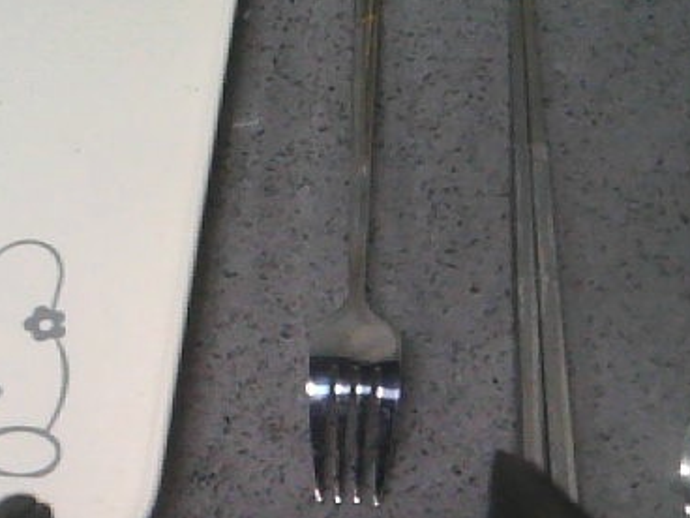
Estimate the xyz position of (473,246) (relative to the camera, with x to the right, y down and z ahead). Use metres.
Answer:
(0.037, -0.003, 0.274)

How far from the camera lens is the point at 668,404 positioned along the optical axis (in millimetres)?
251

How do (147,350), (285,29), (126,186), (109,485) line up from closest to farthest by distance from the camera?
1. (109,485)
2. (147,350)
3. (126,186)
4. (285,29)

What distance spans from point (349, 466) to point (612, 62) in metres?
0.164

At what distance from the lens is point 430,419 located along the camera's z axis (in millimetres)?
245

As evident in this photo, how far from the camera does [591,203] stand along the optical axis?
28.4 centimetres

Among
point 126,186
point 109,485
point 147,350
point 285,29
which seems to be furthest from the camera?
point 285,29

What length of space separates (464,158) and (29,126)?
5.40 inches

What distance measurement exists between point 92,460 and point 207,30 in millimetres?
153

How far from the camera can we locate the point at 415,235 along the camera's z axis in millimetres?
275

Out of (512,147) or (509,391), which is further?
(512,147)

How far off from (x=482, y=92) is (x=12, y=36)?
0.158 metres

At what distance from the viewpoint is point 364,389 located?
0.802ft

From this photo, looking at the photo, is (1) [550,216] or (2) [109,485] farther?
(1) [550,216]

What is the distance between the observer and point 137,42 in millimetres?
309

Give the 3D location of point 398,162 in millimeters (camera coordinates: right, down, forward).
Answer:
(16, -30, 289)

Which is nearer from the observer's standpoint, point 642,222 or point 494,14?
point 642,222

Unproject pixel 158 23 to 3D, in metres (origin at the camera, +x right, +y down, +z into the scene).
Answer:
(-0.063, -0.080, 0.314)

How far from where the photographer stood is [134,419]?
238 millimetres

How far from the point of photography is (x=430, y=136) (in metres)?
0.295

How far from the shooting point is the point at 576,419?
24.8 centimetres

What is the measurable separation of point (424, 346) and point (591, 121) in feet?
0.318

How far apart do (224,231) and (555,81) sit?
0.120 m
